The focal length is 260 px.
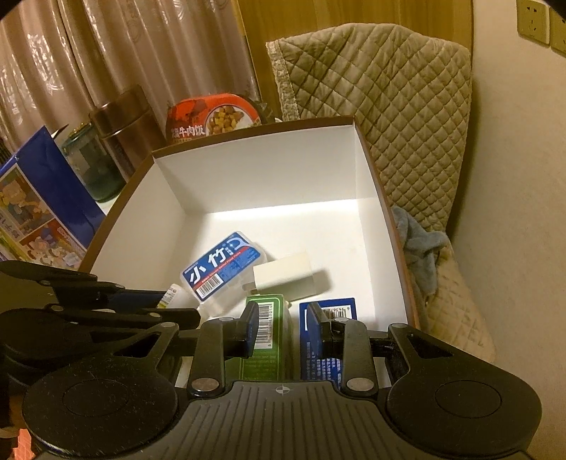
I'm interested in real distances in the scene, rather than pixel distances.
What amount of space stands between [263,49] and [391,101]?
25.7 cm

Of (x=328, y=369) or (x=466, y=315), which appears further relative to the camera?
(x=466, y=315)

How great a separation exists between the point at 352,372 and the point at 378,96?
1.602 feet

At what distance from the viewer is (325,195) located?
0.326 meters

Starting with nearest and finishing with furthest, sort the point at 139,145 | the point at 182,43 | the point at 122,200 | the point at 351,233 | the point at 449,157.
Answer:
the point at 122,200
the point at 351,233
the point at 139,145
the point at 449,157
the point at 182,43

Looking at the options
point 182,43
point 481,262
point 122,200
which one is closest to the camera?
point 122,200

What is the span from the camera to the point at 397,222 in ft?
1.748

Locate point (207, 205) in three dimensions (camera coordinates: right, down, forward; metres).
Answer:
(-0.102, -0.054, 0.351)

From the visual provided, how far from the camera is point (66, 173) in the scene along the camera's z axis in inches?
11.30

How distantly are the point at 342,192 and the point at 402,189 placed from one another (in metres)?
0.309

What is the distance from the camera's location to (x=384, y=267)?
7.06 inches

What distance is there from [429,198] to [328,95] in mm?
345

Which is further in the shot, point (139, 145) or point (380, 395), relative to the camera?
point (139, 145)

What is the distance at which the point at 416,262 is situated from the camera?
20.31 inches

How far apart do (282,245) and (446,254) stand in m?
0.513

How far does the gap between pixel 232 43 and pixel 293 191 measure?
3.693 ft

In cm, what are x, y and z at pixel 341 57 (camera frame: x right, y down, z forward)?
(10.3, -32.2, 36.5)

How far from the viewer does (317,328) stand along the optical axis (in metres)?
0.105

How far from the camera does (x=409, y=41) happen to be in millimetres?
332

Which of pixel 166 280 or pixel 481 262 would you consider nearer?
pixel 166 280

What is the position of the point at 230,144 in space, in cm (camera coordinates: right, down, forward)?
(-5.7, -11.0, 27.5)

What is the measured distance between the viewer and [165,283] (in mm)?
298

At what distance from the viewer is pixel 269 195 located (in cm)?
33.1
